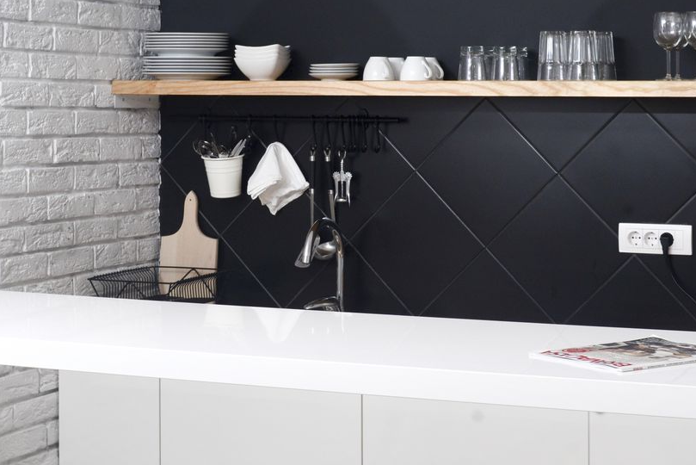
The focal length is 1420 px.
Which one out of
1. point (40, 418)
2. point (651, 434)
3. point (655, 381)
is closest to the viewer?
point (655, 381)

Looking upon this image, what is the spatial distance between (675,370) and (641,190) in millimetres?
1829

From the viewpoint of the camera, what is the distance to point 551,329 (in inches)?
103

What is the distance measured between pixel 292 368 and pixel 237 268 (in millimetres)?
2141

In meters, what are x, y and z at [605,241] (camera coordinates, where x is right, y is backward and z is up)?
(0.72, -3.99, -0.03)

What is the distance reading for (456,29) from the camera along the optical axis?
409 centimetres

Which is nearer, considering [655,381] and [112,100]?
[655,381]

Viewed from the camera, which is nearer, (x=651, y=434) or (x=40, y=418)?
(x=651, y=434)

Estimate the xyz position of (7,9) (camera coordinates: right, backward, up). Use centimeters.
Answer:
(-91, -378, 59)

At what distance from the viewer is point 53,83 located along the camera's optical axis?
3975mm

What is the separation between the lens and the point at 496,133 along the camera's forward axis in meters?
4.08

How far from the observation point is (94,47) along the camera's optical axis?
163 inches

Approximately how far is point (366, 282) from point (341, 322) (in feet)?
5.15

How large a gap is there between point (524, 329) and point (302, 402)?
3.89 ft

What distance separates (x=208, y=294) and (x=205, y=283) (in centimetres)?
4

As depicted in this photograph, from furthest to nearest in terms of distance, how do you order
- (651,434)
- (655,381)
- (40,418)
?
1. (40,418)
2. (651,434)
3. (655,381)

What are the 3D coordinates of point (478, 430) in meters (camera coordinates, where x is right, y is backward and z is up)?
(0.32, -3.50, -0.49)

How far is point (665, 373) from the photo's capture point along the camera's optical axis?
2147 millimetres

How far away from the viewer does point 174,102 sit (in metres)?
4.44

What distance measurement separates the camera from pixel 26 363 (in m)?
2.46

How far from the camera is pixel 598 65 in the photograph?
12.4ft

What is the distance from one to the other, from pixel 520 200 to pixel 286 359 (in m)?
1.91

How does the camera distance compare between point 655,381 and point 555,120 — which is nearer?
point 655,381
